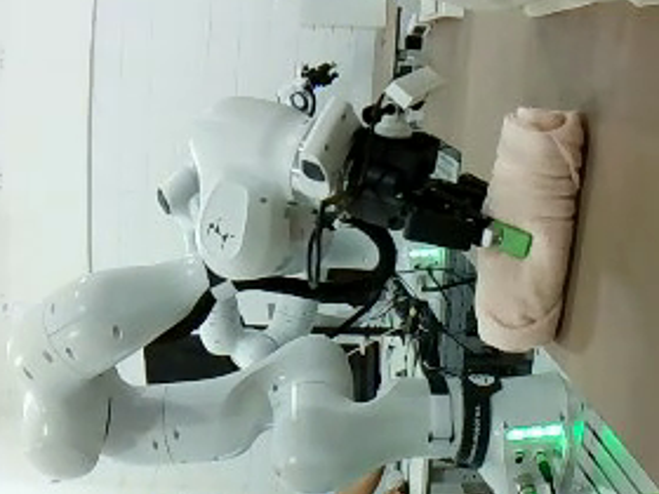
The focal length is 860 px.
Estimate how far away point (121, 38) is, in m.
4.566
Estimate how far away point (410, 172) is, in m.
0.752
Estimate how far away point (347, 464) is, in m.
1.088
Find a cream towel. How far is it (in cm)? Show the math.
Location: (533, 224)
Endpoints: (511, 352), (544, 109)
Apparent size = √((544 - 511)² + (352 - 109)²) = 245 px
Physical size ≈ 22.3 cm
Distance from the camera = focal length · physical size / apparent size = 860 · 22.3 / 245 = 78.3 cm
